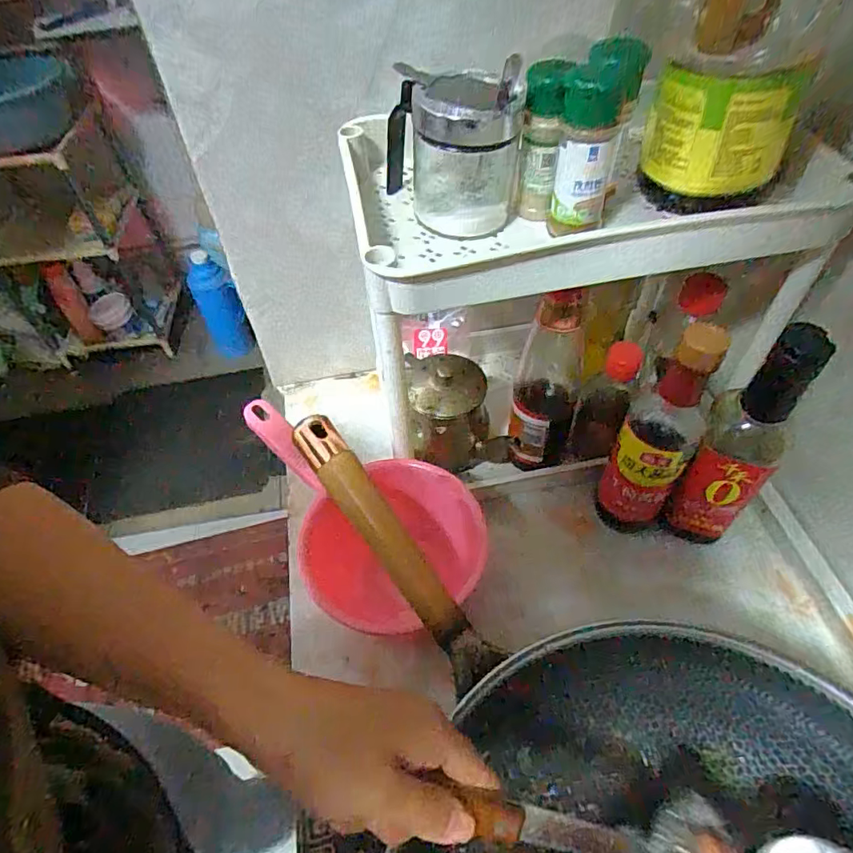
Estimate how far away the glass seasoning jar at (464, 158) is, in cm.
40.0
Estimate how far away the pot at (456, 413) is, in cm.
56.1
